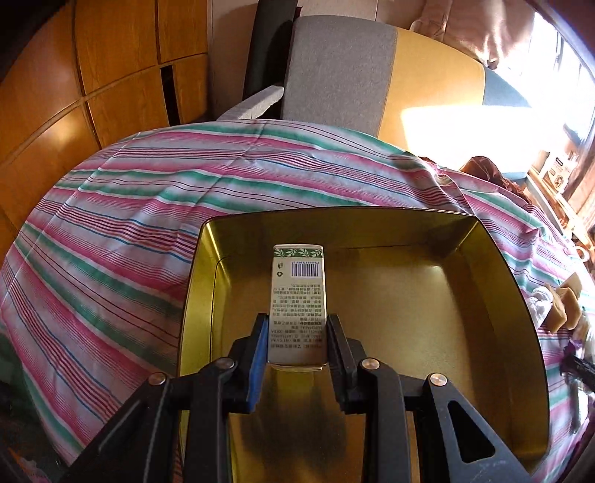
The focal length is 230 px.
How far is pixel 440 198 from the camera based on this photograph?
26.5 centimetres

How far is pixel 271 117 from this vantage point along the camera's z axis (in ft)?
2.560

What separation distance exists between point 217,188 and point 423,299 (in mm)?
263

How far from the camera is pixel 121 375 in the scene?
0.432 feet

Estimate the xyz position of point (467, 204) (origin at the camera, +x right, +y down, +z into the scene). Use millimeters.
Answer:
(244, -79, 251)

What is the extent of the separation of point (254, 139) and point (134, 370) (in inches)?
14.07

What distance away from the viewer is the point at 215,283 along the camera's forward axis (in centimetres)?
18.0

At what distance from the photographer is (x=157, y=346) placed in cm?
15.3

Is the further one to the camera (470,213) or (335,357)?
(470,213)

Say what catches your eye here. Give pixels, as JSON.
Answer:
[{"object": "gold tin box", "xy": [494, 275]}, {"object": "green leaf band", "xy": [298, 252]}]

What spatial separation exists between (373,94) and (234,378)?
889mm

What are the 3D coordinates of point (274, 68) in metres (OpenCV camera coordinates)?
(-0.085, -0.766, 0.671)

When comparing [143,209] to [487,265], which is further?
[143,209]

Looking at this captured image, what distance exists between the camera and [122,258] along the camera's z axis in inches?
7.88

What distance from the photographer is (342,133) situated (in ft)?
1.104

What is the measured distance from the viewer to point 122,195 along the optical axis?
264 millimetres

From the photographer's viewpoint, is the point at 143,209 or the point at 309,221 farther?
the point at 143,209

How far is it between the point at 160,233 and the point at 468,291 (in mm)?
346
